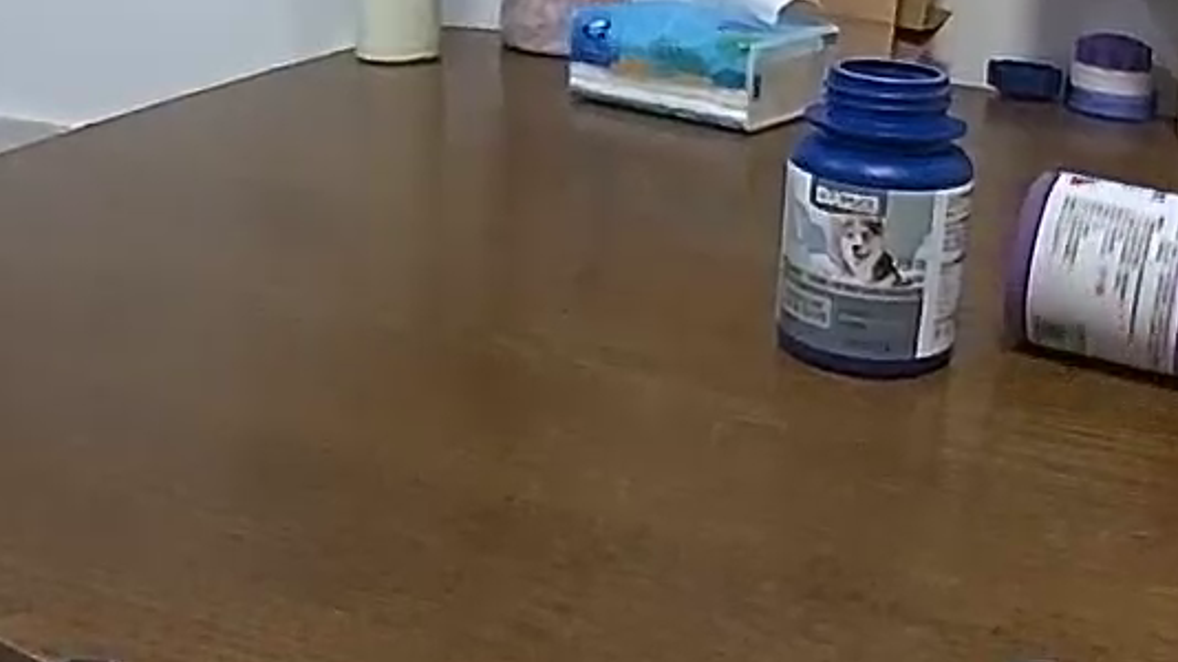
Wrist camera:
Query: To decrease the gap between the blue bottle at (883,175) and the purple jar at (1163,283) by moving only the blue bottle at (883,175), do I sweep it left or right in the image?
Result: Right
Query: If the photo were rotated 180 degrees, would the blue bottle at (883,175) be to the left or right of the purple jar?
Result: Right
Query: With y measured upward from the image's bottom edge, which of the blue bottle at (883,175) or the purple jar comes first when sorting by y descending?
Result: The blue bottle
